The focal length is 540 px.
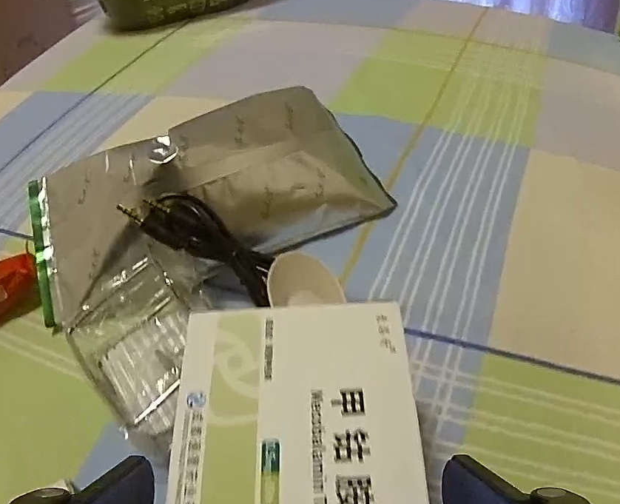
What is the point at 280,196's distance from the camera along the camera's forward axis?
0.281 metres

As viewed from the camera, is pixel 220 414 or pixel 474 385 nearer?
pixel 220 414

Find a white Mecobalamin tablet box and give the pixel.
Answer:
(301, 447)

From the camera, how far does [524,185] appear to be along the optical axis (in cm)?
32.2

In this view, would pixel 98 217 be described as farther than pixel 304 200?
No

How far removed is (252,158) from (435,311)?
116 millimetres

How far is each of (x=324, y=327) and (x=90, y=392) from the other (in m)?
0.139

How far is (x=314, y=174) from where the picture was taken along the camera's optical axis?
0.290 m

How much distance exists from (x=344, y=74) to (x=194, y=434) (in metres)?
0.364

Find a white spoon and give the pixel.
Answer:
[301,277]

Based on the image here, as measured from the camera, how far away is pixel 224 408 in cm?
13.6

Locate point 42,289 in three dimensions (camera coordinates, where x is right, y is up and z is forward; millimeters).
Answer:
(-138, -16, 263)

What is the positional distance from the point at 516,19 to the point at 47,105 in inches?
18.60

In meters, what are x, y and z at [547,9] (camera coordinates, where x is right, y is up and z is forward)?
(0.607, 0.641, 1.242)

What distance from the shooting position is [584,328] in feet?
0.798

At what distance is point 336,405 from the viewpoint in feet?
0.442

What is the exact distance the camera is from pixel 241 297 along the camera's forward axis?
266 mm

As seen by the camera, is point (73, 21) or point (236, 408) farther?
point (73, 21)

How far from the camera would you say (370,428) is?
0.129m
